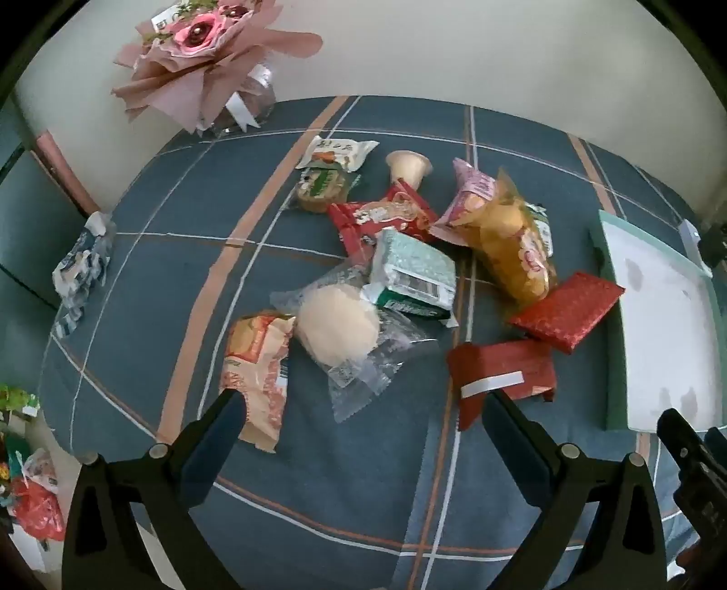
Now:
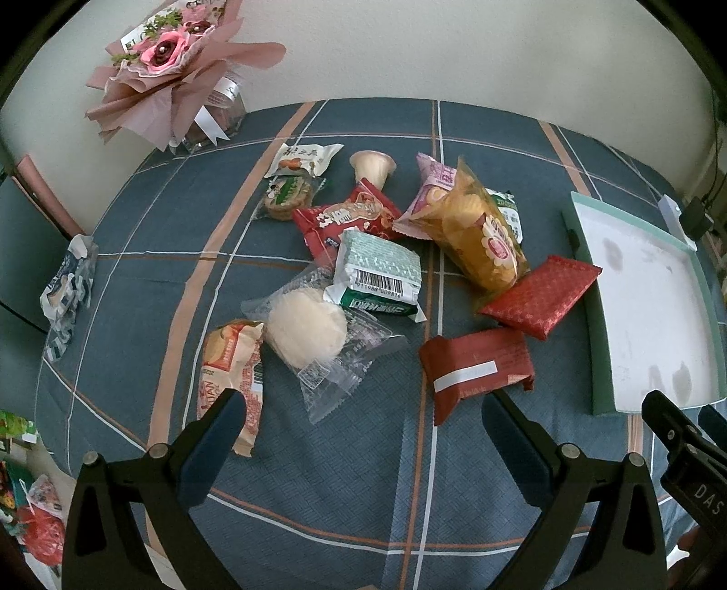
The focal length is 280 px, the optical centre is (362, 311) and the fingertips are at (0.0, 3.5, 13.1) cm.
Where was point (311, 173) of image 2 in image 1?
[345, 167]
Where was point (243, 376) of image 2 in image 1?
[269, 369]
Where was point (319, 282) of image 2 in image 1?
[355, 279]
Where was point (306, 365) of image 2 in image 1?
[338, 362]
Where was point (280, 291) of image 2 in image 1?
[314, 285]
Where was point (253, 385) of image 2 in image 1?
[278, 378]
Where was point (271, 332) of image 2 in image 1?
[301, 327]
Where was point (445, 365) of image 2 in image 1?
[473, 371]
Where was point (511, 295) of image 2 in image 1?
[540, 308]
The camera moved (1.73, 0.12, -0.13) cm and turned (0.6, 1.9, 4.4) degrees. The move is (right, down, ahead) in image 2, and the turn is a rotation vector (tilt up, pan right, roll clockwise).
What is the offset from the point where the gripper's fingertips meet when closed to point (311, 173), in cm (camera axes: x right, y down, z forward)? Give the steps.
In image 1: (345, 167)
Lens distortion: too large to triangulate
Depth by eye ~ 28.6 cm
Right of the camera ~ -5.8 cm
Down from the camera ~ -15.7 cm
Offset = (right, down, depth) - fingertips = (-5.8, -15.7, 28.6) - (0.0, 3.5, 13.1) = (-5.8, -19.2, 15.5) cm
Is that point where the fingertips would close? no
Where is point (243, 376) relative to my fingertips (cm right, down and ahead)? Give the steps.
In image 1: (269, 369)
Lens distortion: too large to triangulate
Depth by eye ~ 17.7 cm
Right of the camera ~ -8.2 cm
Down from the camera ~ 4.4 cm
Offset = (right, down, depth) - fingertips = (-8.2, 4.4, 17.7) - (0.0, 3.5, 13.1) = (-8.2, 0.9, 4.6) cm
Is that point where the fingertips would close? no
